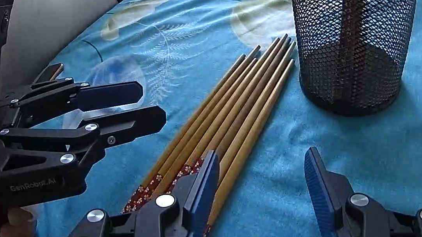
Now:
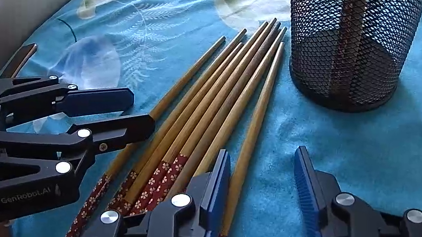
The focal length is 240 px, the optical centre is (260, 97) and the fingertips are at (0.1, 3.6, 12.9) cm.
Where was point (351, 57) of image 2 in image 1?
[349, 65]
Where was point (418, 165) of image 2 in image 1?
[420, 163]
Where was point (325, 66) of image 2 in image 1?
[329, 75]
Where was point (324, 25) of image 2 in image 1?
[327, 37]
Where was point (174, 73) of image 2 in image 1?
[195, 89]
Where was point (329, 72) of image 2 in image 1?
[332, 80]
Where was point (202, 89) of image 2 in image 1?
[220, 101]
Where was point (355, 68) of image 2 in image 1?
[354, 75]
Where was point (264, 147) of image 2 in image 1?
[276, 150]
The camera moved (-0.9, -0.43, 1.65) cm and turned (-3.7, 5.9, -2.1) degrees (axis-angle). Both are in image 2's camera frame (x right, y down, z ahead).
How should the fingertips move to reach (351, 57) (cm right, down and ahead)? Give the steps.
In image 1: (349, 65)
Lens distortion: small
Without the rotation = (349, 65) rotated by (3.7, -5.9, 2.1) degrees = (324, 53)
Disparity in x = 324 - 351 = -27 px
Pixels from centre = 324 - 260 = 64 px
Depth = (focal length * move right - pixels from centre * move ahead) / disparity = (240 * (-0.9) - 64 * 1.65) / (-27) = (-216 - 105.6) / (-27) = -321.6 / (-27) = 11.9 cm
Right of the camera: about 4.8 cm
Down from the camera: about -2.1 cm
Offset = (right, down, depth) - fingertips = (4.8, -2.1, 11.9) - (0.1, 3.6, 12.9) = (4.7, -5.7, -1.0) cm
Between the fingers? no
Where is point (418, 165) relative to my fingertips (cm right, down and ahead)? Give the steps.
In image 1: (420, 163)
Lens distortion: noticeable, but triangulation still works here
Without the rotation = (420, 163) rotated by (3.7, -5.9, 2.1) degrees = (382, 148)
Disparity in x = 382 - 418 = -36 px
Pixels from centre = 382 - 260 = 122 px
Depth = (focal length * move right - pixels from centre * move ahead) / disparity = (240 * (-0.9) - 122 * 1.65) / (-36) = (-216 - 201.3) / (-36) = -417.3 / (-36) = 11.6 cm
Right of the camera: about 9.4 cm
Down from the camera: about 4.1 cm
Offset = (right, down, depth) - fingertips = (9.4, 4.1, 11.6) - (0.1, 3.6, 12.9) = (9.3, 0.5, -1.3) cm
Between the fingers? no
